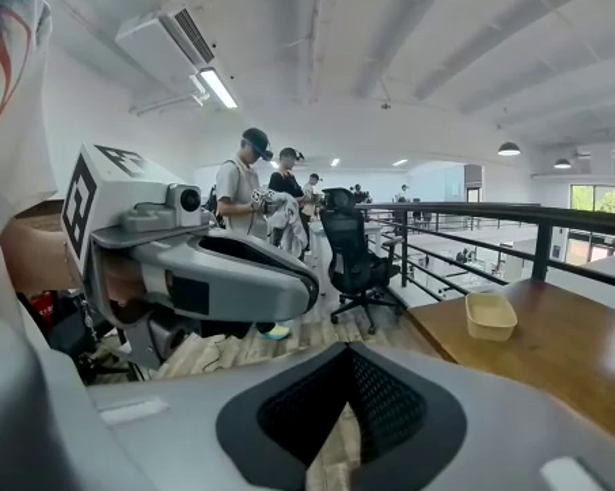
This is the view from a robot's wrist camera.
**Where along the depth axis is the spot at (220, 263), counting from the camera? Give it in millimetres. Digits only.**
111

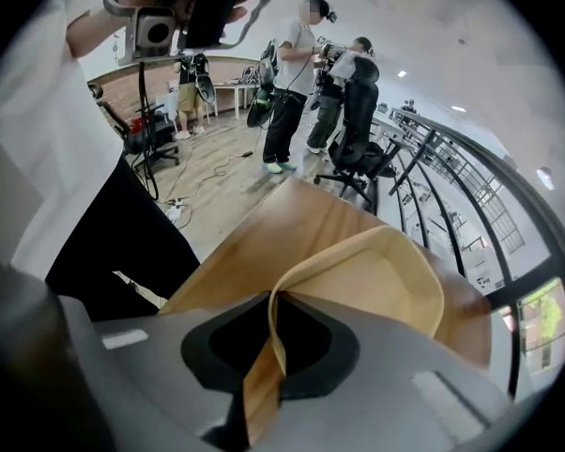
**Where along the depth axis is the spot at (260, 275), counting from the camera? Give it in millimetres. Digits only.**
134

